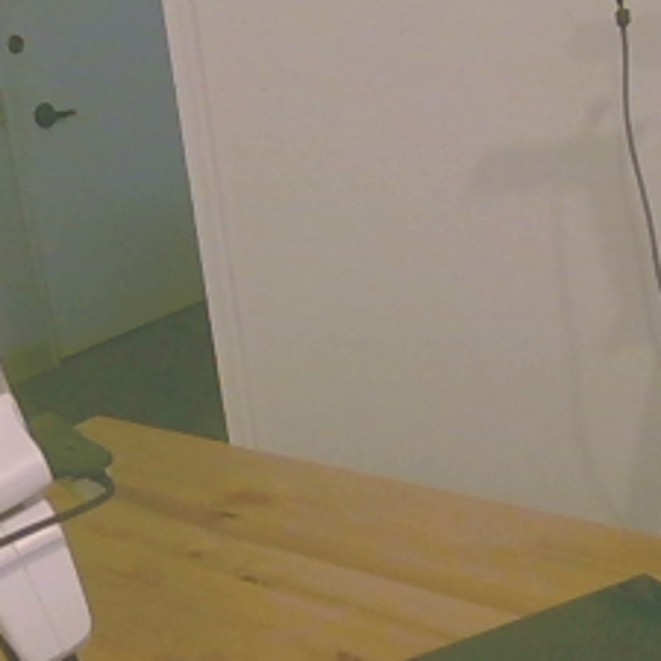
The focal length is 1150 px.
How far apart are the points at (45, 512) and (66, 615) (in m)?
0.050
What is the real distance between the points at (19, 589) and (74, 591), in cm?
2.8
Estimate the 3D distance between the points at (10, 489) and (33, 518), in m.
0.020
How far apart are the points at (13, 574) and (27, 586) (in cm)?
0.9
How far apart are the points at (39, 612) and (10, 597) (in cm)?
1.6
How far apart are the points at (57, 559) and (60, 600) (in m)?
0.020
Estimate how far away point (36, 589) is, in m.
0.548
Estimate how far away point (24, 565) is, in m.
0.546
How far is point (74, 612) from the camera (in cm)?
55.7
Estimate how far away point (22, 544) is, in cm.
54.7
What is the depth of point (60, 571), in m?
0.553
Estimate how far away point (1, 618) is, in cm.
54.2
